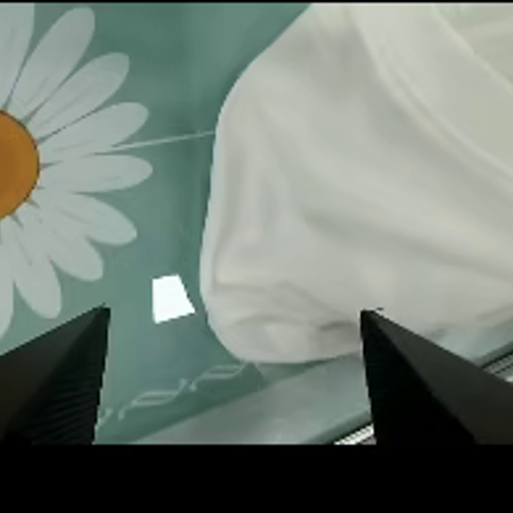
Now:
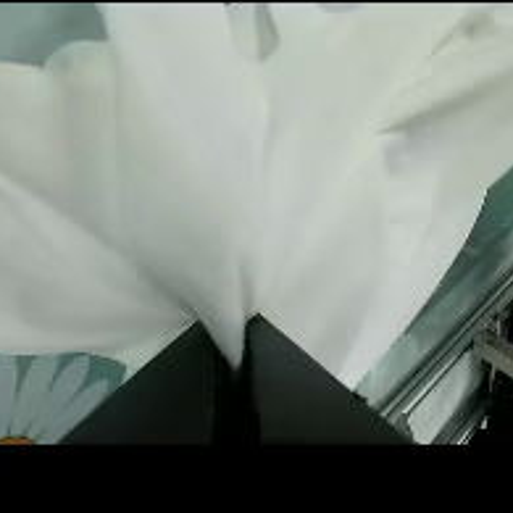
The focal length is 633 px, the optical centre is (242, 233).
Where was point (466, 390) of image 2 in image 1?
out of view
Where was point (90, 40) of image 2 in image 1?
out of view
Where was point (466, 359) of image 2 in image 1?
out of view
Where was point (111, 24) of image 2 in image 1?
out of view
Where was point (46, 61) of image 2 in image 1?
out of view
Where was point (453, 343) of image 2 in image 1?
out of view
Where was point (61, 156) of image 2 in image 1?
out of view
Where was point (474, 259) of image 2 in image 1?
out of view
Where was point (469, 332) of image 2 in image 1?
out of view
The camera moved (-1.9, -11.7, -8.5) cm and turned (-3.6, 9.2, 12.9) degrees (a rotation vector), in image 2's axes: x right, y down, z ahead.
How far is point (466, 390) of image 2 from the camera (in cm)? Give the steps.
Match in image 1: out of view, so can't triangulate
Depth ≈ 66.1 cm
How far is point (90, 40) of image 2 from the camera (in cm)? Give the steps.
Match in image 1: out of view, so can't triangulate
Depth ≈ 24.4 cm
